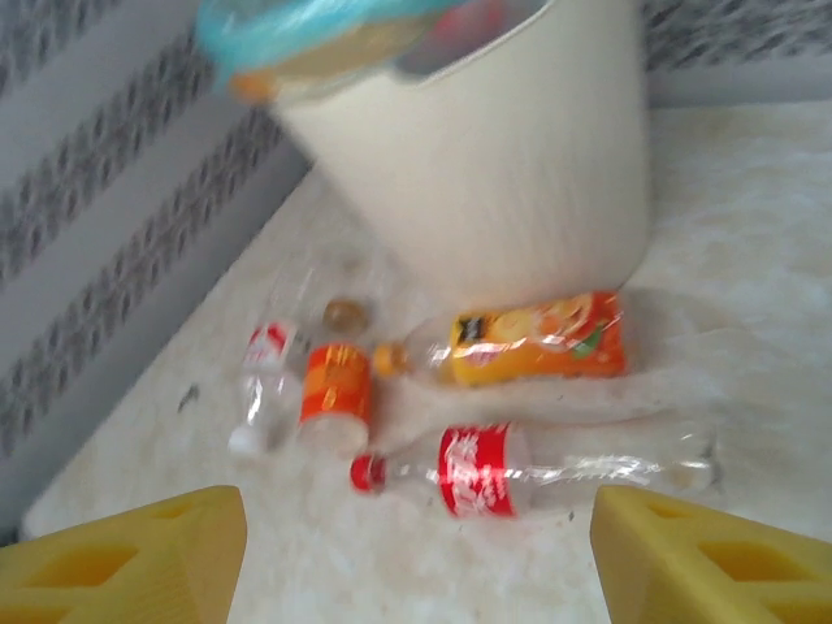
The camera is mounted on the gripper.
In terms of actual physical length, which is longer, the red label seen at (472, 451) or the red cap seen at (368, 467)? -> The red label.
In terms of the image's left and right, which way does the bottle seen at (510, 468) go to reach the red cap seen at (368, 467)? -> Left.
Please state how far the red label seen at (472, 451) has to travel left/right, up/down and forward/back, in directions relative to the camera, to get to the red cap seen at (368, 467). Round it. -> Left 0.07 metres, down 0.02 metres, forward 0.04 metres.
